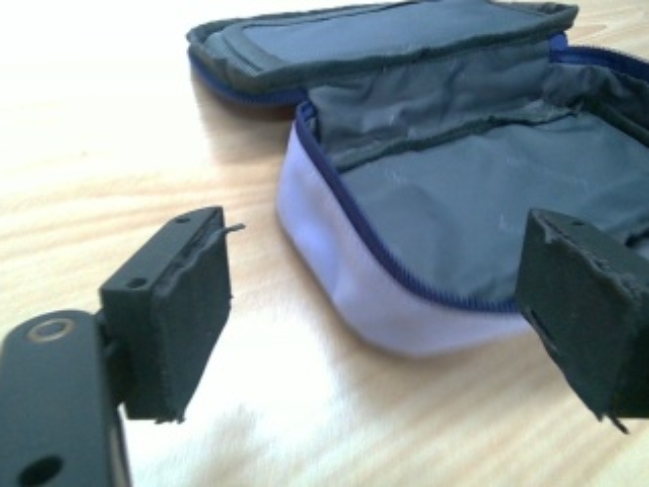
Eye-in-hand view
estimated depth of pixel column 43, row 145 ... 198 mm.
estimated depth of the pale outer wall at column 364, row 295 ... 143 mm.
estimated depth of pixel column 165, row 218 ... 183 mm.
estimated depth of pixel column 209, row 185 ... 196 mm.
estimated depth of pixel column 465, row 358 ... 163 mm.
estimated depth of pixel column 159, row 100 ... 225 mm.
